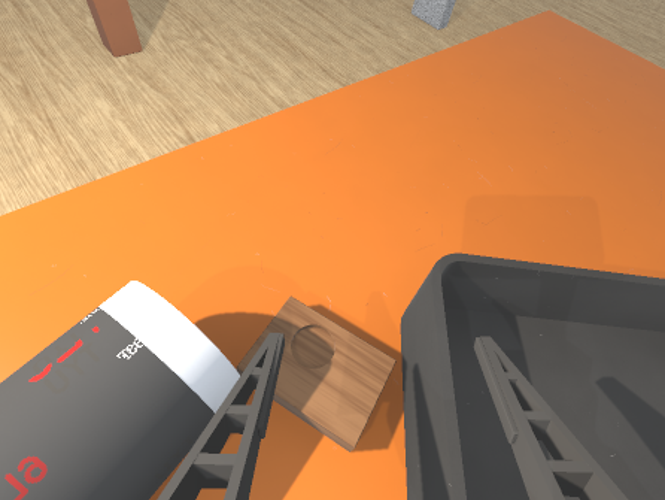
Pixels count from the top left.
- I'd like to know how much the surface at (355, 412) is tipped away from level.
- around 0 deg
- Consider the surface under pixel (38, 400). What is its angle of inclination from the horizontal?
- around 9 deg
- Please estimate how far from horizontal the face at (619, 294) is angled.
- around 90 deg
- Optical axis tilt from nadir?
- around 34 deg
